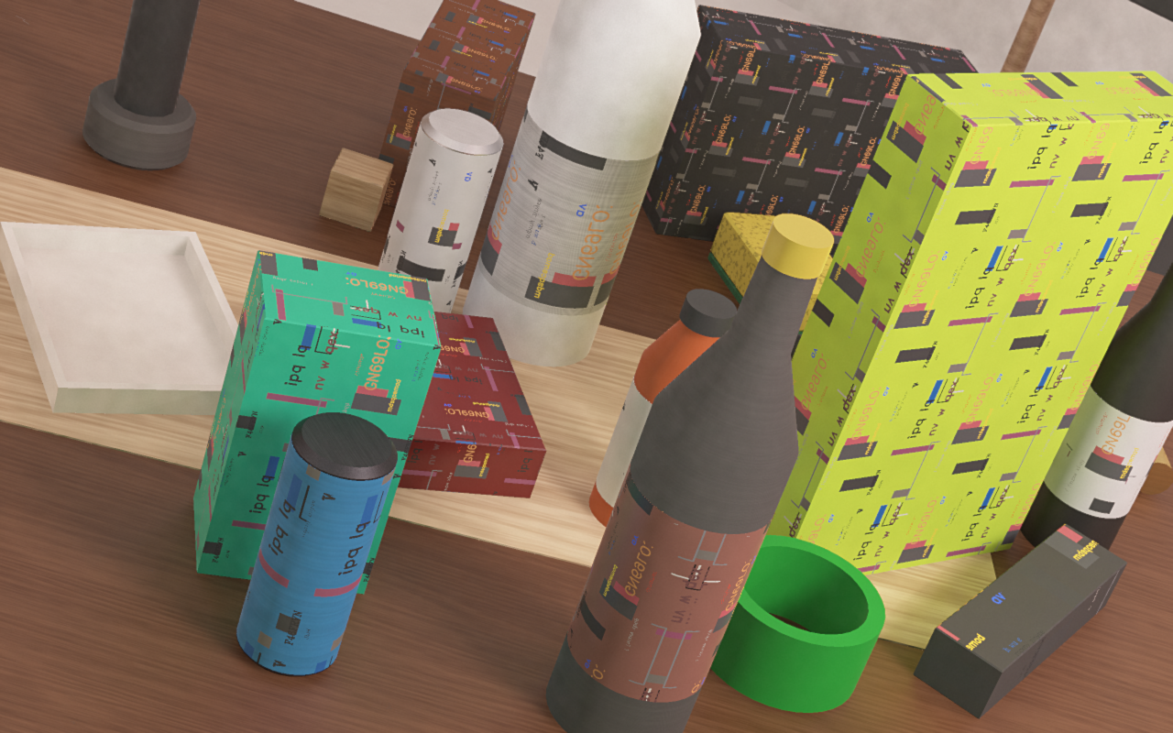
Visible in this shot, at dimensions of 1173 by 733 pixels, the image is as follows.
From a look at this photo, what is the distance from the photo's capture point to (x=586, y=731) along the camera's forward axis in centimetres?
122.4

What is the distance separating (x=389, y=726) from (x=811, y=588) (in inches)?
11.25

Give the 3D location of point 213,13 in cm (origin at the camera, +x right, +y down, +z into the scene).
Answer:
(-28.6, -27.1, 182.2)

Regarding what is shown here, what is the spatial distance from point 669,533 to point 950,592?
0.347 meters

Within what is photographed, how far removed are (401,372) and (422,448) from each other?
161 mm

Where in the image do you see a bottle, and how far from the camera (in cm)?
(692, 510), 114.7 cm

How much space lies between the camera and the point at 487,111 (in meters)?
1.602

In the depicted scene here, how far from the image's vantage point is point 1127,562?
1.541 m

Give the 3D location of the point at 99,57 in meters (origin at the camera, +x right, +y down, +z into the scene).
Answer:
(-0.350, -0.222, 1.706)

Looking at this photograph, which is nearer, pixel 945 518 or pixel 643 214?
pixel 945 518

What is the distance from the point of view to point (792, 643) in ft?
4.191

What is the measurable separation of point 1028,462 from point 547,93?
371mm

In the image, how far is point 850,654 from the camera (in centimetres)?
129.0

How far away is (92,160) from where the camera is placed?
1580mm

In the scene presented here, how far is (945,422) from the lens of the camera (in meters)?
1.383

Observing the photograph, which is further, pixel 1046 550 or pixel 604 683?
pixel 1046 550

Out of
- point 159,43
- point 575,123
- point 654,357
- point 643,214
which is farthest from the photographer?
point 643,214

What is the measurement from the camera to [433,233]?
1484 mm
